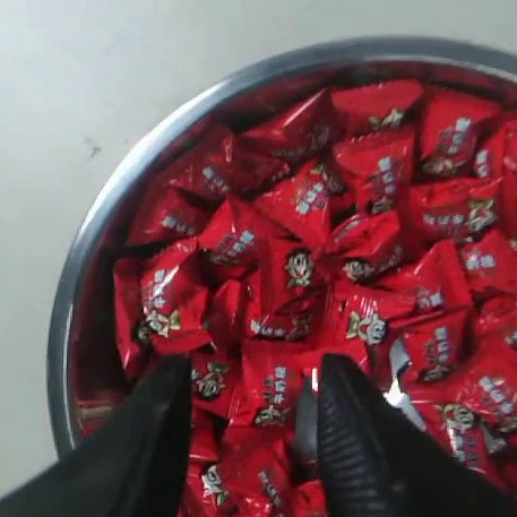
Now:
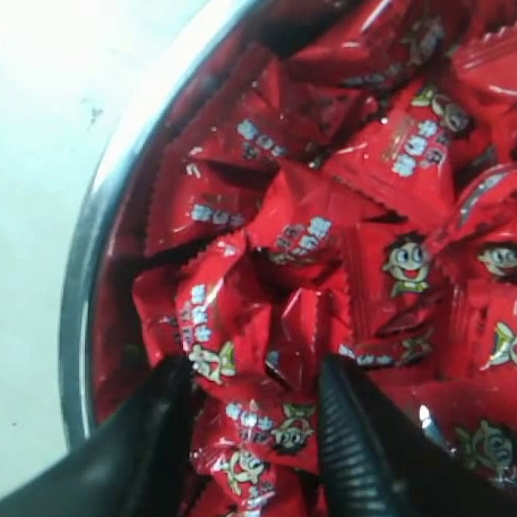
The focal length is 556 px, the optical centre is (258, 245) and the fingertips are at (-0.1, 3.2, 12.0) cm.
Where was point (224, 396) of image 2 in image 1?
[167, 350]
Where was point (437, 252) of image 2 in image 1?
[317, 261]
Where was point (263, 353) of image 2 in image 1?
[200, 321]
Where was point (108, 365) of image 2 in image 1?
[85, 323]
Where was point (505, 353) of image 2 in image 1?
[354, 331]
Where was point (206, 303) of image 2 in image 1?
[164, 282]
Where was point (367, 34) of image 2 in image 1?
[286, 128]
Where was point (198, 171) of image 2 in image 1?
[172, 194]
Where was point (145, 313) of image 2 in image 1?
[119, 286]
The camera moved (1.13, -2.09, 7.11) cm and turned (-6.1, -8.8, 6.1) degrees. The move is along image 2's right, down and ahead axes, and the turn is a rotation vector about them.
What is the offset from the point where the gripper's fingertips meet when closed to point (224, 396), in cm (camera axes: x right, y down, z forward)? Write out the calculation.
Match in image 1: (167, 350)
Lens distortion: small
Without the rotation = (167, 350) rotated by (6.1, 8.8, -6.1) degrees = (262, 293)
Disparity in y = 293 - 396 = -103 px
Pixels from centre = 293 - 245 = 48 px
Depth = (focal length × move down - pixels from centre × move ahead) / disparity = (556 × (-2.09) - 48 × 7.11) / (-103) = (-1162.04 - 341.28) / (-103) = -1503.32 / (-103) = 14.6 cm
Right of the camera = (x - centre x) × depth / focal length = (224 - 258) × 14.6 / 556 = -0.9 cm
Down from the camera = (y - centre y) × depth / focal length = (396 - 245) × 14.6 / 556 = 4.0 cm
Offset = (right, down, depth) - fingertips = (-0.9, 4.0, 14.6) - (-0.1, 3.2, 12.0) = (-0.8, 0.8, 2.6) cm
If I closed now, would that point be between the fingertips? no
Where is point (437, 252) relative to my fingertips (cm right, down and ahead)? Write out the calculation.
Match in image 1: (317, 261)
Lens distortion: small
Without the rotation = (317, 261) rotated by (6.1, 8.8, -6.1) degrees = (404, 190)
Disparity in y = 190 - 252 = -62 px
Pixels from centre = 190 - 245 = -55 px
Depth = (focal length × move down - pixels from centre × move ahead) / disparity = (556 × (-2.09) - (-55) × 7.11) / (-62) = (-1162.04 - (-391.05)) / (-62) = -770.99 / (-62) = 12.4 cm
Right of the camera = (x - centre x) × depth / focal length = (437 - 258) × 12.4 / 556 = 4.0 cm
Down from the camera = (y - centre y) × depth / focal length = (252 - 245) × 12.4 / 556 = 0.2 cm
Offset = (right, down, depth) - fingertips = (4.0, 0.2, 12.4) - (-0.1, 3.2, 12.0) = (4.1, -3.0, 0.4) cm
If I closed now, would that point be between the fingertips? no
